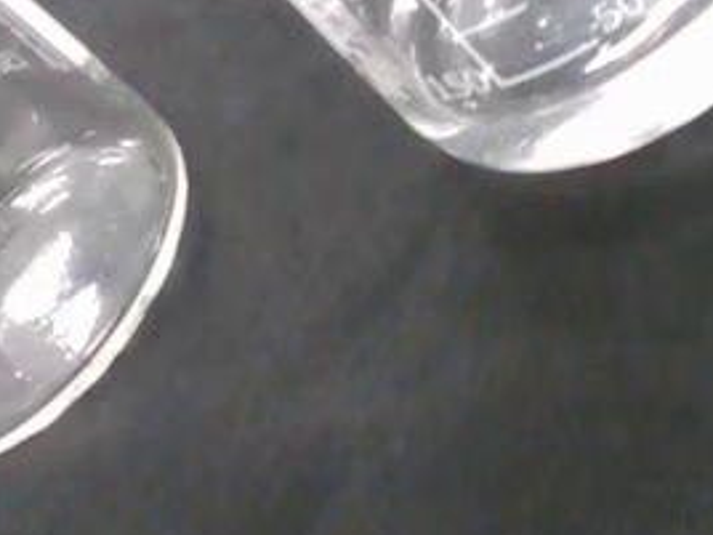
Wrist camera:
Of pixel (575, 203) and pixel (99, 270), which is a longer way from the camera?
pixel (99, 270)
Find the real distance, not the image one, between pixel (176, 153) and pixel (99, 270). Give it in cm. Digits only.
2.5
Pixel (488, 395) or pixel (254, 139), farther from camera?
pixel (254, 139)
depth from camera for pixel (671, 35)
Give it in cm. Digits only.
16.7
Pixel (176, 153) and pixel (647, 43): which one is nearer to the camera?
pixel (647, 43)
